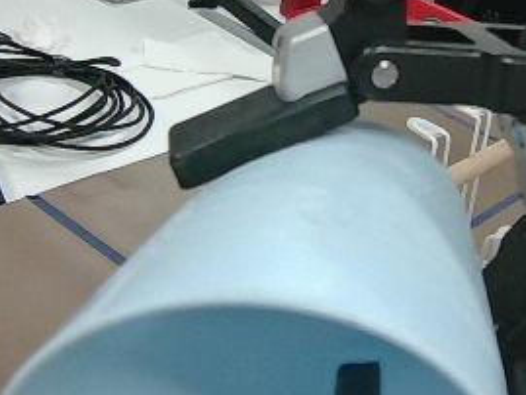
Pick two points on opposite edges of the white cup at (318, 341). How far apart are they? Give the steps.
True span ≈ 7.2 cm
Endpoints: (51, 341), (493, 341)
Span in pixels = 493 - 51 = 442 px
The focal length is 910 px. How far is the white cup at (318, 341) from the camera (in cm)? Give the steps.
Distance from the camera = focal length × true span / span in pixels = 910 × 7.2 / 442 = 14.8 cm
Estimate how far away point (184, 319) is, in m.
0.18
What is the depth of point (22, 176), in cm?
86.2
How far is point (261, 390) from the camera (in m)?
0.19
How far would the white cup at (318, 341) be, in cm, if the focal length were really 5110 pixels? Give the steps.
Distance from the camera = focal length × true span / span in pixels = 5110 × 7.2 / 442 = 83.2 cm
